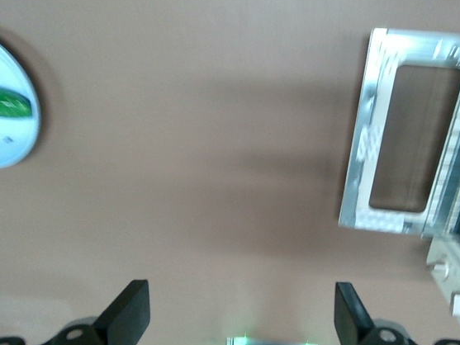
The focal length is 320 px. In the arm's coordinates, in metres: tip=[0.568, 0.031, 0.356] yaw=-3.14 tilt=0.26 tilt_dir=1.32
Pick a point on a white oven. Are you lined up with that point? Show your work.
White oven: at (438, 172)
Going straight down, the gripper lands at: (277, 119)
Error right in the image ≈ 0.240 m
Error up in the image ≈ -0.071 m
Image right, in the arm's axes = (cos(yaw), sin(yaw)) = (cos(-3.14), sin(-3.14)) = (-1.000, -0.002)
Image up, in the arm's axes = (-sin(yaw), cos(yaw)) = (0.002, -1.000)
Move = error right * image right + error up * image up = 0.240 * (-1.000, -0.002) + (-0.071) * (0.002, -1.000) = (-0.240, 0.071) m
New position = tip + move = (0.568, 0.031) + (-0.240, 0.071) = (0.328, 0.102) m
Length of the move = sqrt((-0.240)^2 + 0.071^2) = 0.250 m
Lined up (within 0.02 m)? 0.250 >= 0.02, so no
